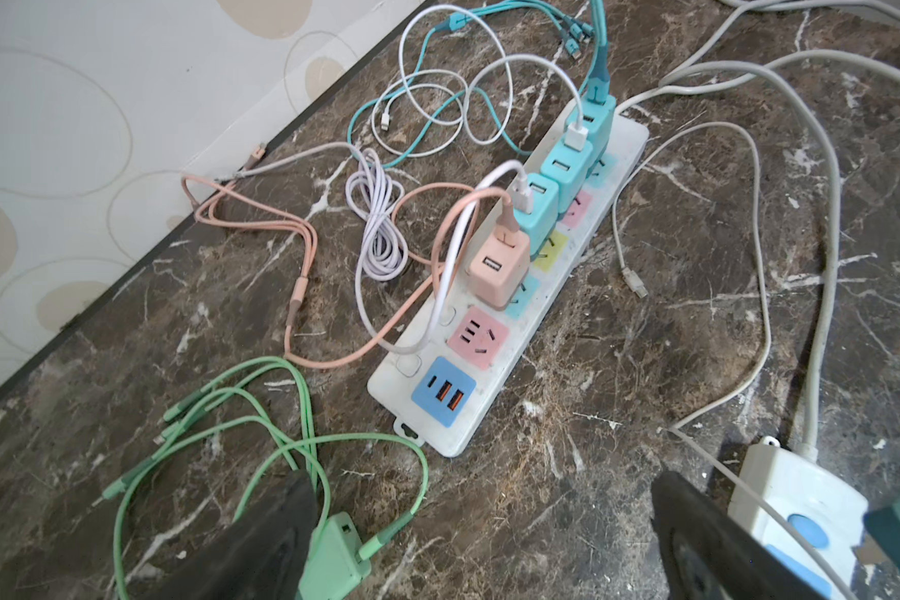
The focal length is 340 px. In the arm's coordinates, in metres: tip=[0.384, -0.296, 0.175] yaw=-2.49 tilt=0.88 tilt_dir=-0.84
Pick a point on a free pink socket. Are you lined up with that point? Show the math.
Free pink socket: at (478, 338)
Where the gripper would land, going straight down: (504, 469)
Gap right in the image ~ -0.016 m
Gap up in the image ~ 0.080 m
Image right, in the arm's axes = (cos(yaw), sin(yaw)) = (cos(-2.49), sin(-2.49)) = (-0.795, -0.606)
Image up, in the arm's axes = (-sin(yaw), cos(yaw)) = (0.606, -0.795)
Move = gap right * image right + gap up * image up = -0.016 * (-0.795, -0.606) + 0.080 * (0.606, -0.795) = (0.061, -0.054) m
New position = tip + move = (0.384, -0.296) + (0.061, -0.054) = (0.445, -0.350) m
Distance to move = sqrt(0.061**2 + (-0.054)**2) = 0.081 m
Lined up (within 0.02 m)? 0.081 >= 0.02, so no
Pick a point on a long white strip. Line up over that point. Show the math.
Long white strip: at (471, 411)
Where the gripper would land, going straight down: (504, 469)
Gap right in the image ~ -0.020 m
Gap up in the image ~ 0.034 m
Image right, in the arm's axes = (cos(yaw), sin(yaw)) = (cos(-2.49), sin(-2.49)) = (-0.795, -0.606)
Image up, in the arm's axes = (-sin(yaw), cos(yaw)) = (0.606, -0.795)
Move = gap right * image right + gap up * image up = -0.020 * (-0.795, -0.606) + 0.034 * (0.606, -0.795) = (0.037, -0.015) m
New position = tip + move = (0.384, -0.296) + (0.037, -0.015) = (0.421, -0.311) m
Distance to move = sqrt(0.037**2 + (-0.015)**2) = 0.040 m
Lined up to begin with (within 0.02 m)? 0.040 >= 0.02, so no
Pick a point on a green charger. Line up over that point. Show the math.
Green charger: at (333, 560)
Where the gripper would land, going straight down: (504, 469)
Gap right in the image ~ -0.105 m
Gap up in the image ~ -0.047 m
Image right, in the arm's axes = (cos(yaw), sin(yaw)) = (cos(-2.49), sin(-2.49)) = (-0.795, -0.606)
Image up, in the arm's axes = (-sin(yaw), cos(yaw)) = (0.606, -0.795)
Move = gap right * image right + gap up * image up = -0.105 * (-0.795, -0.606) + (-0.047) * (0.606, -0.795) = (0.055, 0.101) m
New position = tip + move = (0.384, -0.296) + (0.055, 0.101) = (0.439, -0.195) m
Distance to move = sqrt(0.055**2 + 0.101**2) = 0.115 m
Lined up to begin with (within 0.02 m)? 0.115 >= 0.02, so no
